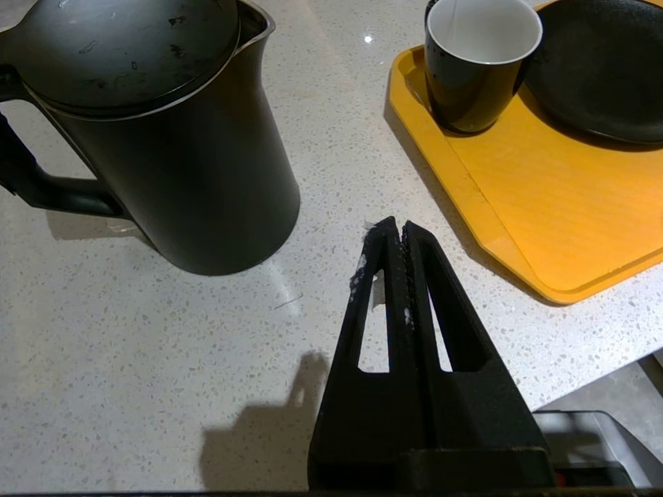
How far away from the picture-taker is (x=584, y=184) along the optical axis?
1.266 feet

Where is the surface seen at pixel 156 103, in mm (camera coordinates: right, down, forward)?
(-86, -72, 225)

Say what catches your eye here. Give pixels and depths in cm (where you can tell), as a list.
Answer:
- mug (477, 63)
- yellow tray (606, 228): 36.5 cm
- black kettle (178, 152): 25.4 cm

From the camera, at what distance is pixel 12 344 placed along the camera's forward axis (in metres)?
0.37

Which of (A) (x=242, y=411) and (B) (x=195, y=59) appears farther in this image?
(A) (x=242, y=411)

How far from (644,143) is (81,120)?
43.9 centimetres

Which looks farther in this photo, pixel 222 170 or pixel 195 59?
pixel 222 170

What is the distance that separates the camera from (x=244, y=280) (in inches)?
14.76

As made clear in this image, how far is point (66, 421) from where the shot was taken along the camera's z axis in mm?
335

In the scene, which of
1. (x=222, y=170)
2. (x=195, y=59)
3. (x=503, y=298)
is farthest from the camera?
(x=503, y=298)

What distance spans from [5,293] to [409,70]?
423mm

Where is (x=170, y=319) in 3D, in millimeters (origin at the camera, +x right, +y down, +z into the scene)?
(-130, 58, 365)

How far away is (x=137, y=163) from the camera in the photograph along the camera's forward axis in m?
0.26

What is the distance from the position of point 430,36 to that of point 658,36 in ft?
0.92

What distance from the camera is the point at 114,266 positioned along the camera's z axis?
1.282 ft

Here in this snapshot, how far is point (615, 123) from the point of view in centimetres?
40.1

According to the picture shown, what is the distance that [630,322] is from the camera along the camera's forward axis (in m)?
0.33

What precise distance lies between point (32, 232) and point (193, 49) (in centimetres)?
28.3
